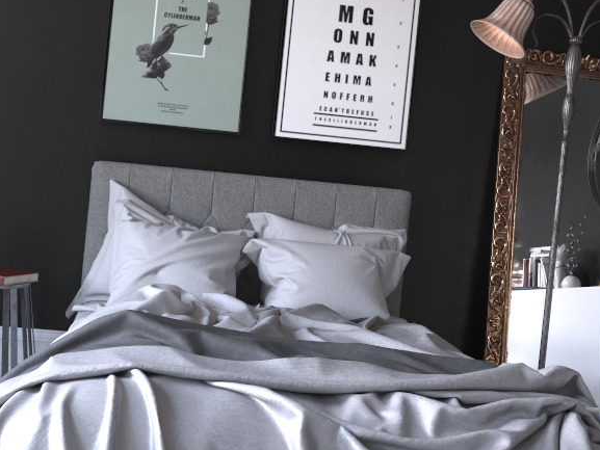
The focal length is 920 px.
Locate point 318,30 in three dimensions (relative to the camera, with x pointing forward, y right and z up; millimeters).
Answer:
(5192, 106, 1102)

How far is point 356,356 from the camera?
3.31 meters

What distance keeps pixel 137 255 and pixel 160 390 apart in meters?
1.79

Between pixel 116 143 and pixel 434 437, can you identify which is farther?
pixel 116 143

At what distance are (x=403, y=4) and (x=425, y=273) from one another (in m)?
1.56

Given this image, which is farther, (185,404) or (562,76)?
(562,76)

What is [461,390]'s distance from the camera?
9.93 feet

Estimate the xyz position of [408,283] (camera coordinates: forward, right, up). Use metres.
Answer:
(5.44, 0.63, -0.34)

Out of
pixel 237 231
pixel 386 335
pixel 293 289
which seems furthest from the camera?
pixel 237 231

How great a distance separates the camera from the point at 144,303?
3.56 meters

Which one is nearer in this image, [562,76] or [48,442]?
[48,442]

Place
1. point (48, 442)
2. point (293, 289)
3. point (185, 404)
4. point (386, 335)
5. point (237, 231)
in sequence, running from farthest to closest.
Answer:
point (237, 231) > point (293, 289) > point (386, 335) > point (185, 404) > point (48, 442)

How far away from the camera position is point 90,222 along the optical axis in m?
4.97

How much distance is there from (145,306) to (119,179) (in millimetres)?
1567

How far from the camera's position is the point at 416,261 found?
5438 mm

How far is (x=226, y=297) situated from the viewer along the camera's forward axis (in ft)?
13.3

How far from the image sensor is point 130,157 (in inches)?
202

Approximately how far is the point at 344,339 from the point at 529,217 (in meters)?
2.12

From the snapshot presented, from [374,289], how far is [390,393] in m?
1.72

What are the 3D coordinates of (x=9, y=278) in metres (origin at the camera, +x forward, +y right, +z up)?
(4.36, -1.39, -0.25)

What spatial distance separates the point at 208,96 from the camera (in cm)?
512

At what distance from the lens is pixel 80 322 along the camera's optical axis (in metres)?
3.75

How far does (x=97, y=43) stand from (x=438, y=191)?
213 centimetres
